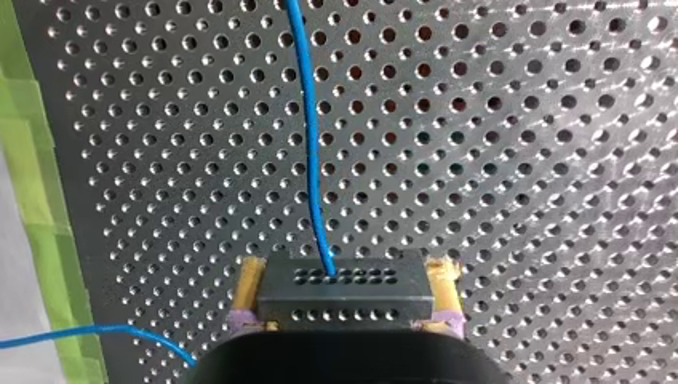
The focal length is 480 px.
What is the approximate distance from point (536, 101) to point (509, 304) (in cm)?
14.1

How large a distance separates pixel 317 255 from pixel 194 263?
0.310 ft

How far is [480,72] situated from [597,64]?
0.201 ft

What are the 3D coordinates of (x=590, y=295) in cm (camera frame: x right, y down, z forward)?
(16.5, 5.9, 31.9)

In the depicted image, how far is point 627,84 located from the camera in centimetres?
26.7

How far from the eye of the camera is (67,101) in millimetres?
322

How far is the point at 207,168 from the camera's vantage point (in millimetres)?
326

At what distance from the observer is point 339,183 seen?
1.035ft

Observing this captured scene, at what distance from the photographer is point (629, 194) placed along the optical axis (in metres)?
0.29

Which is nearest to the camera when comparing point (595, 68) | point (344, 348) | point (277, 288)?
point (344, 348)

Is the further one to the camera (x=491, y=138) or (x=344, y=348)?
(x=491, y=138)

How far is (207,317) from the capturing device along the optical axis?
37.7 cm

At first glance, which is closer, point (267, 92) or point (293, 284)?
point (293, 284)

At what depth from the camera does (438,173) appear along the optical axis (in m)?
0.30

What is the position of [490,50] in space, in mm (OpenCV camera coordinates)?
(83, -86, 269)

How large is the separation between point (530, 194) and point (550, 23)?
9.8 centimetres

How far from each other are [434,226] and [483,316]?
77 millimetres

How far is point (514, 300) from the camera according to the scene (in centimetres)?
32.8

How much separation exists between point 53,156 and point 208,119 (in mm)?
123

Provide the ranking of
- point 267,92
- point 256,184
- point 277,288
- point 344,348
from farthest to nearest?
point 256,184, point 267,92, point 277,288, point 344,348

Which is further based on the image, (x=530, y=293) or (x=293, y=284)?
(x=530, y=293)

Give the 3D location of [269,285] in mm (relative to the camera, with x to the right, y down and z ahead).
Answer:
(-19, 21, 127)

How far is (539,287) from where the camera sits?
322 millimetres
